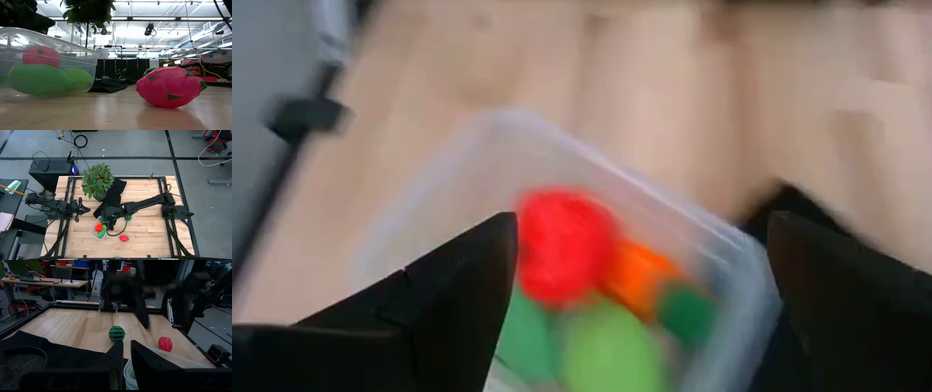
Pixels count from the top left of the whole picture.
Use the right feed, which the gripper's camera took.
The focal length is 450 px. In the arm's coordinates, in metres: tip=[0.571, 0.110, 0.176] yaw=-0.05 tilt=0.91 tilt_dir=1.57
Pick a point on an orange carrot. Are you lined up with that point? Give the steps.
Orange carrot: at (638, 273)
Spot straight below the gripper: (647, 331)
Gap right in the image: about -0.003 m
Gap up in the image: about 0.028 m
Image right, in the arm's axes = (cos(yaw), sin(yaw)) = (cos(-0.05), sin(-0.05)) = (0.999, -0.050)
Image up, in the arm's axes = (-sin(yaw), cos(yaw)) = (0.050, 0.999)
Move = gap right * image right + gap up * image up = -0.003 * (0.999, -0.050) + 0.028 * (0.050, 0.999) = (-0.002, 0.028) m
Target = tip + move = (0.571, 0.110) + (-0.002, 0.028) = (0.569, 0.138) m
Distance to move = sqrt((-0.002)^2 + 0.028^2) = 0.028 m
Lined up (within 0.02 m)? 0.028 >= 0.02, so no
